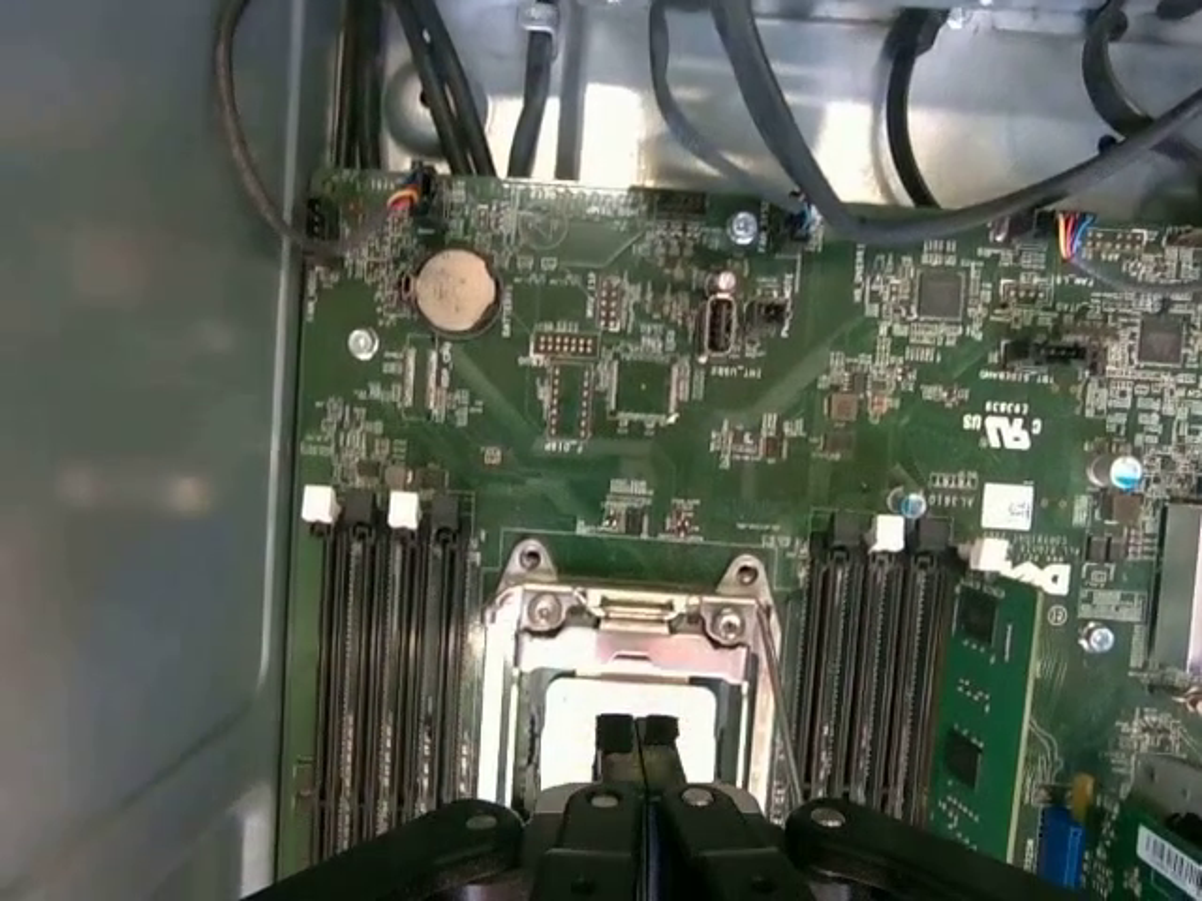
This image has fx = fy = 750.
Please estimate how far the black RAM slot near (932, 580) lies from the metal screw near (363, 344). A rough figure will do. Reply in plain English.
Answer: 156 millimetres
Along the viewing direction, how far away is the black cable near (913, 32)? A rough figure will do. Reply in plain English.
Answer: I'd estimate 193 millimetres.
